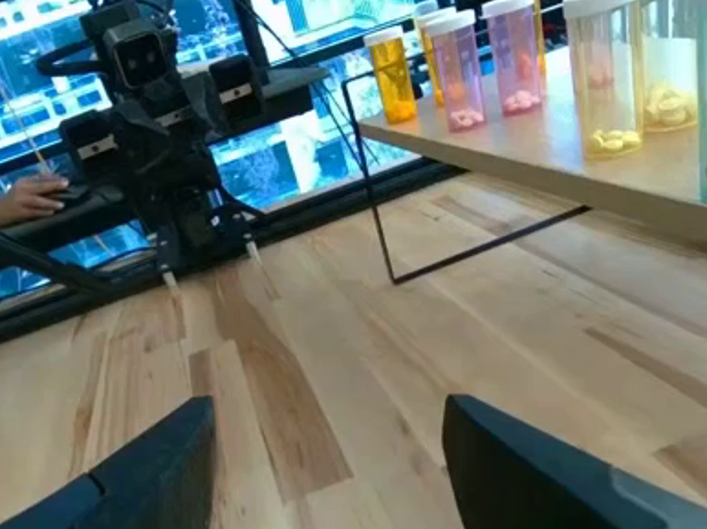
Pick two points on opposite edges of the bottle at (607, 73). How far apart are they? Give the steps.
Real size ≈ 2.5 cm
Endpoints: (572, 73), (641, 73)
Apparent size = 641 - 572 = 69 px
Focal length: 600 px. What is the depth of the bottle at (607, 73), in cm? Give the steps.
Depth = focal length · real size / apparent size = 600 · 2.5 / 69 = 21.7 cm
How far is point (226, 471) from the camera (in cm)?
37.6
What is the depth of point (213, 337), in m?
0.56
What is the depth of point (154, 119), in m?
0.55
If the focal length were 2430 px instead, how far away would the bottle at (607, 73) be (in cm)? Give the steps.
Depth = focal length · real size / apparent size = 2430 · 2.5 / 69 = 88.0 cm
